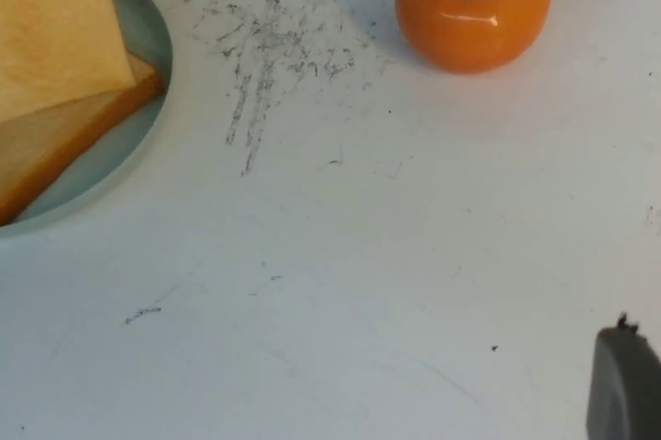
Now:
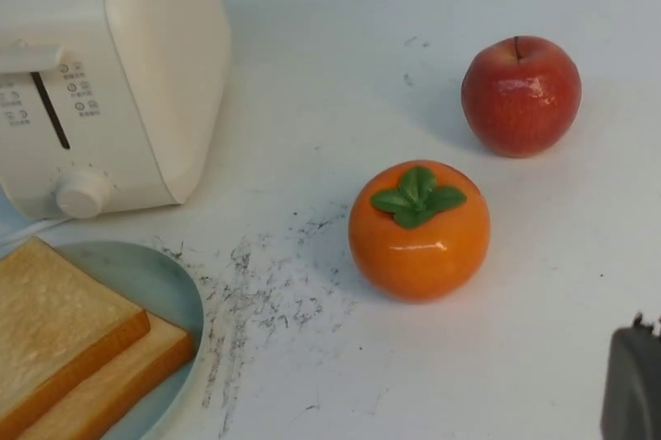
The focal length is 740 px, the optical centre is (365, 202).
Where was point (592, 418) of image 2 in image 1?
[606, 219]
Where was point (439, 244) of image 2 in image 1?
[493, 19]
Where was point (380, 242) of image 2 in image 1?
[430, 6]
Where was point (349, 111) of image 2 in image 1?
out of view
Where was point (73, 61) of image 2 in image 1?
out of view
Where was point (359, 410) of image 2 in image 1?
[380, 173]
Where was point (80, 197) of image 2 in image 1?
out of view
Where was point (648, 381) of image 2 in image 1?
on the gripper
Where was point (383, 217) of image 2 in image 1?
out of view
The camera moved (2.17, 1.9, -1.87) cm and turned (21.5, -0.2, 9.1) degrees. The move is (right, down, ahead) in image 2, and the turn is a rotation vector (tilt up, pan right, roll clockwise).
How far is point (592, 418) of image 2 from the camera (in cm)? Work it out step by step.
Same point in image 1: (606, 219)
Lens distortion: small
Without the rotation = (606, 219) rotated by (-21.5, 0.2, -9.1) degrees = (650, 469)
Parallax in x = 650 − 592 = 58 px
Pixels from centre = 650 − 365 = 285 px
Depth = (focal length × move right − pixels from centre × move ahead) / parallax = (740 × 2.17 − 285 × (-1.87)) / 58 = (1605.8 − (-532.95)) / 58 = 2138.75 / 58 = 36.9 cm
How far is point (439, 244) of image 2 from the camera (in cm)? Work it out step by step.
Same point in image 1: (493, 19)
Lens distortion: small
Without the rotation = (493, 19) rotated by (-21.5, 0.2, -9.1) degrees = (484, 282)
Parallax in x = 484 − 439 = 45 px
Pixels from centre = 484 − 365 = 119 px
Depth = (focal length × move right − pixels from centre × move ahead) / parallax = (740 × 2.17 − 119 × (-1.87)) / 45 = (1605.8 − (-222.53)) / 45 = 1828.33 / 45 = 40.6 cm
